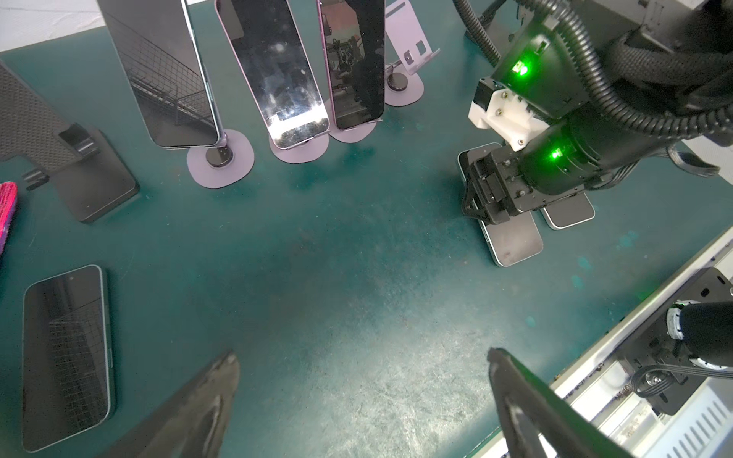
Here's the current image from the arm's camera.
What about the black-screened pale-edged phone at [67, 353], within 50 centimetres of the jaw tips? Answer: yes
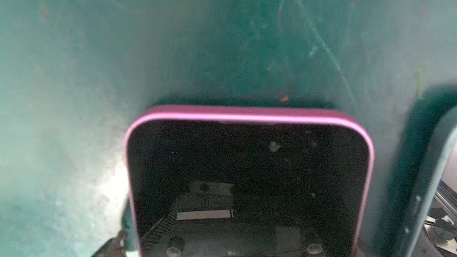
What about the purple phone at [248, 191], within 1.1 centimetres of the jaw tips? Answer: no
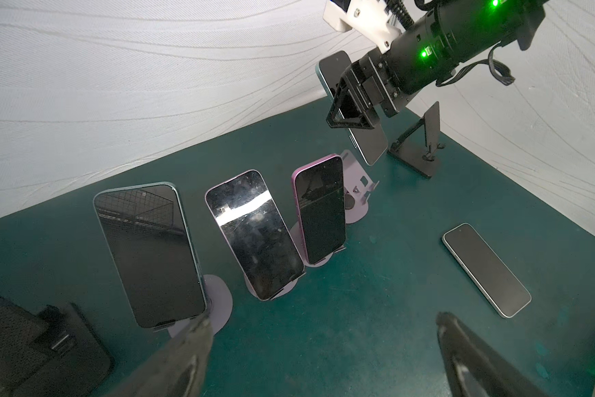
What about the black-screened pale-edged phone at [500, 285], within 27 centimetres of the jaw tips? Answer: no
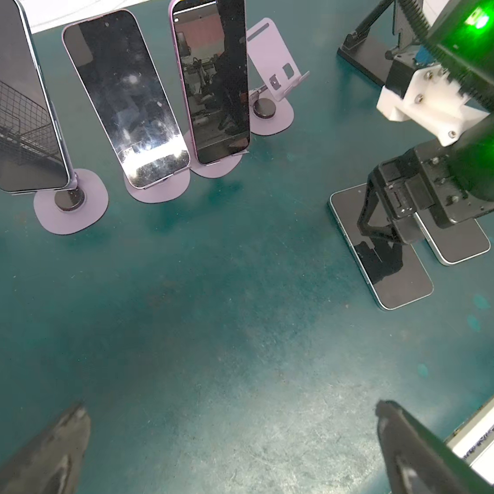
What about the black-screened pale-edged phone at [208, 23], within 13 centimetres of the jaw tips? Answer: no
